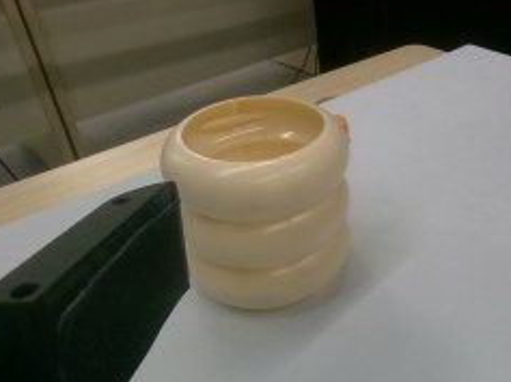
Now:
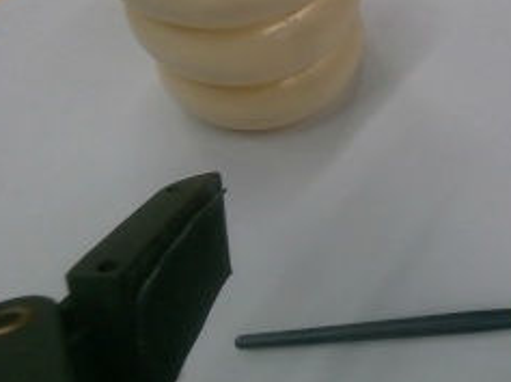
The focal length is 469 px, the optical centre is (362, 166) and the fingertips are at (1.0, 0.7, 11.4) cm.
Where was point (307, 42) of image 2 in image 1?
[301, 240]
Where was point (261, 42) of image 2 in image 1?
[266, 235]
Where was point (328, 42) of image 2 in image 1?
[318, 242]
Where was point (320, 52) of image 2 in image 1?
[311, 250]
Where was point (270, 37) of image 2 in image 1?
[273, 233]
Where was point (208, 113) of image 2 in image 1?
[217, 291]
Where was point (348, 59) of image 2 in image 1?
[334, 258]
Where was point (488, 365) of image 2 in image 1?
out of view
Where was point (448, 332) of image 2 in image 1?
out of view
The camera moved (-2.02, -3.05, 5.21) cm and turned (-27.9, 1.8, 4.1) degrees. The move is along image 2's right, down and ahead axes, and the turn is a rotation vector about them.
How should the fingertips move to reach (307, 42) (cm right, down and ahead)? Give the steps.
Same point in image 1: (301, 240)
Lens distortion: small
Corrected for the turn = (301, 240) rotated by (27.9, -1.8, -4.1) degrees = (280, 10)
Parallax in y = 10 - 42 = -32 px
Pixels from centre = 10 - 166 = -156 px
Depth = (focal length · move down - pixels from centre · move ahead) / parallax = (469 · (-3.05) - (-156) · 5.21) / (-32) = (-1430.45 - (-812.76)) / (-32) = -617.69 / (-32) = 19.3 cm
Right of the camera = (x - centre x) · depth / focal length = (307 - 362) · 19.3 / 469 = -2.3 cm
Down from the camera = (y - centre y) · depth / focal length = (42 - 166) · 19.3 / 469 = -5.1 cm
Offset = (right, down, depth) - fingertips = (-2.3, -5.1, 19.3) - (1.0, 0.7, 11.4) = (-3.3, -5.8, 7.9) cm
If I closed now, would that point be between the fingertips? no
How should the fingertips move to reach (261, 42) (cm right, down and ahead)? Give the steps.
Same point in image 1: (266, 235)
Lens distortion: small
Corrected for the turn = (266, 235) rotated by (27.9, -1.8, -4.1) degrees = (242, 7)
Parallax in y = 7 - 42 = -35 px
Pixels from centre = 7 - 166 = -159 px
Depth = (focal length · move down - pixels from centre · move ahead) / parallax = (469 · (-3.05) - (-159) · 5.21) / (-35) = (-1430.45 - (-828.39)) / (-35) = -602.06 / (-35) = 17.2 cm
Right of the camera = (x - centre x) · depth / focal length = (261 - 362) · 17.2 / 469 = -3.7 cm
Down from the camera = (y - centre y) · depth / focal length = (42 - 166) · 17.2 / 469 = -4.5 cm
Offset = (right, down, depth) - fingertips = (-3.7, -4.5, 17.2) - (1.0, 0.7, 11.4) = (-4.7, -5.2, 5.8) cm
If I closed now, would that point be between the fingertips? no
